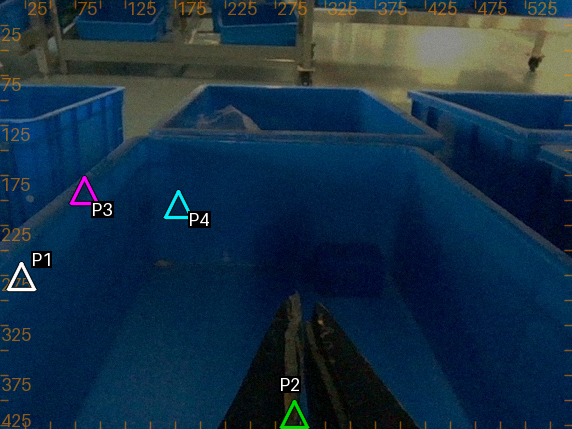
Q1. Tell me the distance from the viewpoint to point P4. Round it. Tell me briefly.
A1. Point P4 sits about 54 cm away.

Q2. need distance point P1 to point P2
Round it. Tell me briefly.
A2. Roughly 23 cm in a straight line.

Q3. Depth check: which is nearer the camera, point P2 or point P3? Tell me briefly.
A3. The nearer one is point P2.

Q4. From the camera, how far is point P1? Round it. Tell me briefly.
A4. About 25 cm.

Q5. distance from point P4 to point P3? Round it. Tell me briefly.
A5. Around 20 cm.

